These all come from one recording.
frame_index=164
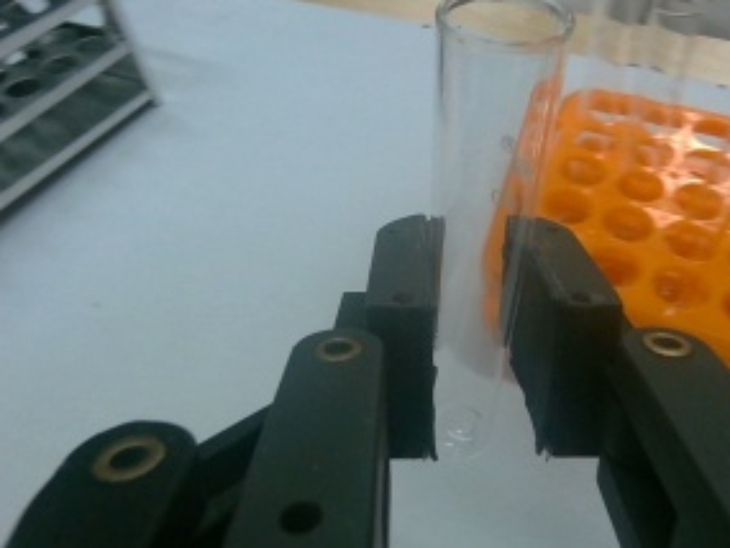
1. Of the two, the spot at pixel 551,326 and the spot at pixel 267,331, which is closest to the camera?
The spot at pixel 551,326, by the look of it.
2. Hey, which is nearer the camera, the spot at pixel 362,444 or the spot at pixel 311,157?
The spot at pixel 362,444, by the look of it.
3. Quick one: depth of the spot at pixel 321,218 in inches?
Looks like 10.9in.
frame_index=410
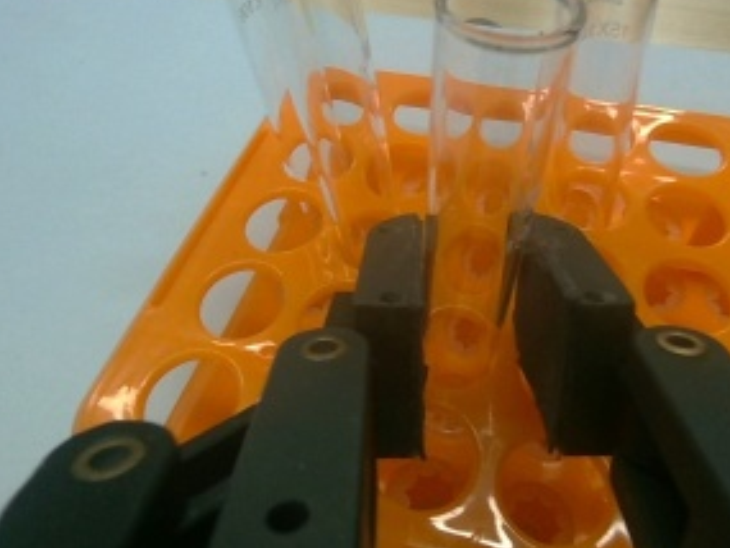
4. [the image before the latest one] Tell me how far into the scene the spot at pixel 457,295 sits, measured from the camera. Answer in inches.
3.5in.
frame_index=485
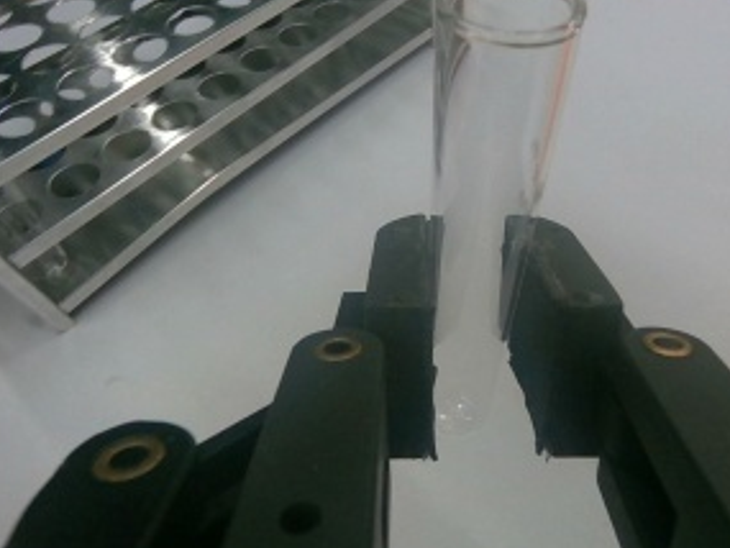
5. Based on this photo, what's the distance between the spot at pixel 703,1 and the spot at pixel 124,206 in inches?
Close to 13.3in.
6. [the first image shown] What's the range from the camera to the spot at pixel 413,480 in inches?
Estimated at 7.5in.
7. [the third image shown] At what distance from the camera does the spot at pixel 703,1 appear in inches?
Its depth is about 12.3in.
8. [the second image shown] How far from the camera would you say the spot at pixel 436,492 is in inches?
Maybe 3.5in.
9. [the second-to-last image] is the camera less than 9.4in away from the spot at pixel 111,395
Yes
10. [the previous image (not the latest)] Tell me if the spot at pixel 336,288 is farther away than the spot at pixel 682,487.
Yes
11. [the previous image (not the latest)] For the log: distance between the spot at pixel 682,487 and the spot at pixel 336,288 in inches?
I get 3.0in.
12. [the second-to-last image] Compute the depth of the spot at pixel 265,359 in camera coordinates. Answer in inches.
The spot at pixel 265,359 sits about 4.2in away.
